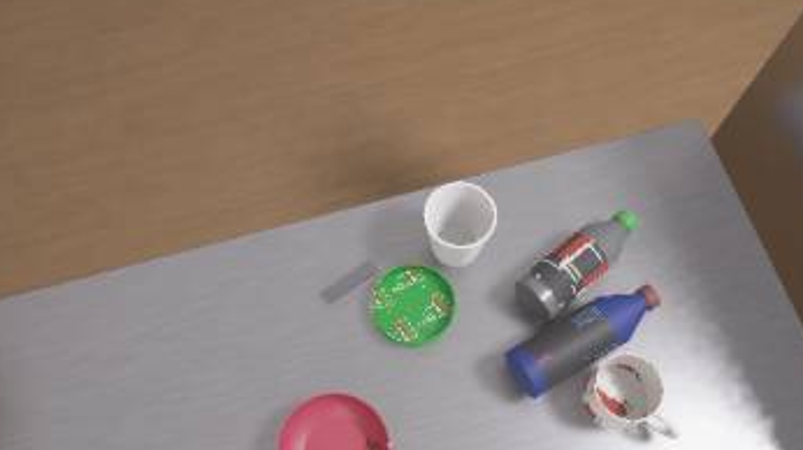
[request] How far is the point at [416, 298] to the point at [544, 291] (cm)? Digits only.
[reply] 15.7
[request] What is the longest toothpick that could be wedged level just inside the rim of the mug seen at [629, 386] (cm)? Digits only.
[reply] 7.3
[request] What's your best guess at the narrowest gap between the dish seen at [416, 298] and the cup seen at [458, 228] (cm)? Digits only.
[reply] 1.6
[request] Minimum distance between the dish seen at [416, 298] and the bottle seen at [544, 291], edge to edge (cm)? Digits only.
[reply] 7.2
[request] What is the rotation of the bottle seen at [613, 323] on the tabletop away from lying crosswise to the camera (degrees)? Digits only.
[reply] 31
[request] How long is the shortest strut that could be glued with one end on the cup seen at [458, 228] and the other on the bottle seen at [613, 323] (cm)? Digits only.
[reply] 11.8
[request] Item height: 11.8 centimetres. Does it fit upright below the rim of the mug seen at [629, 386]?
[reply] No.
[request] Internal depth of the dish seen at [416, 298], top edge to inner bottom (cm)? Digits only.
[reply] 1.6
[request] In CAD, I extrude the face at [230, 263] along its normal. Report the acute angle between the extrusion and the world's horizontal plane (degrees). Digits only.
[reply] 90
